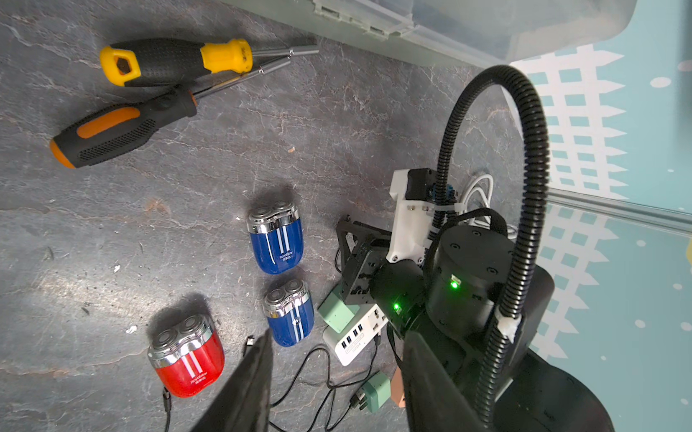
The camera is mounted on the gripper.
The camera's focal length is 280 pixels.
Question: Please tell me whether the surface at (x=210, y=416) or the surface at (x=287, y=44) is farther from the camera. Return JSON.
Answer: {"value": "surface at (x=287, y=44)"}

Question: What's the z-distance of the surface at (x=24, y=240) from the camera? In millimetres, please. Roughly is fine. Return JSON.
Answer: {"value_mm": 196}

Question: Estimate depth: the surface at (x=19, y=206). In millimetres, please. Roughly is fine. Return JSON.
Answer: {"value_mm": 189}

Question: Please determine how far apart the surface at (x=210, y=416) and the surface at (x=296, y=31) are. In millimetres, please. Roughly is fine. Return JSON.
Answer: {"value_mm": 297}

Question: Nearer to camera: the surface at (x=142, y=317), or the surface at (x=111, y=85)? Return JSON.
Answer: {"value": "surface at (x=111, y=85)"}

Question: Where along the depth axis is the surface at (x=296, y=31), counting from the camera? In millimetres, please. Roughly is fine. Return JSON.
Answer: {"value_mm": 268}

